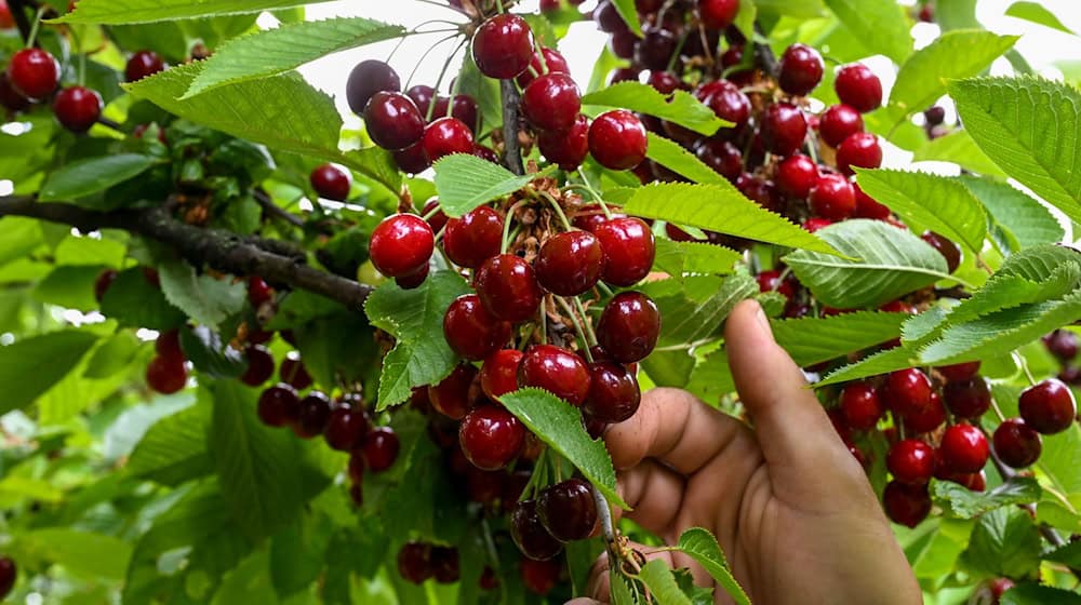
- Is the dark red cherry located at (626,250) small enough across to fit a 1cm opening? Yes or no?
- no
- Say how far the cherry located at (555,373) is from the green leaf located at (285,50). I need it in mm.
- 145mm
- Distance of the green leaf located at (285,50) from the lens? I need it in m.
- 0.491m
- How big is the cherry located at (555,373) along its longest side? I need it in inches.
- 1.0in
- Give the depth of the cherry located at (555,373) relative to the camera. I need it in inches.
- 19.1in
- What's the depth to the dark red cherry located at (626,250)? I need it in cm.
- 49.5cm
